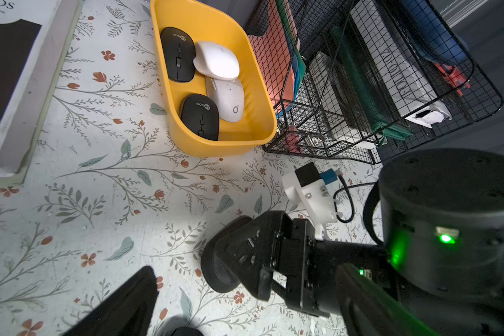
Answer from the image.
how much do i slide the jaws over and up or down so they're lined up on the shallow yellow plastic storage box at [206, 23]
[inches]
left by 2.6 inches; up by 5.9 inches
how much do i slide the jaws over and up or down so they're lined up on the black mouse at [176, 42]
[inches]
left by 4.2 inches; up by 4.7 inches
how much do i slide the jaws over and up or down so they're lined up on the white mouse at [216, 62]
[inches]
left by 1.7 inches; up by 3.6 inches
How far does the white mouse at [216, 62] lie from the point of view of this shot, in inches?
approx. 11.0 inches
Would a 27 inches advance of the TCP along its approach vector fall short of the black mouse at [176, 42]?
nope
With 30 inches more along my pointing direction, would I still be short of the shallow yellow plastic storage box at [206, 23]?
nope
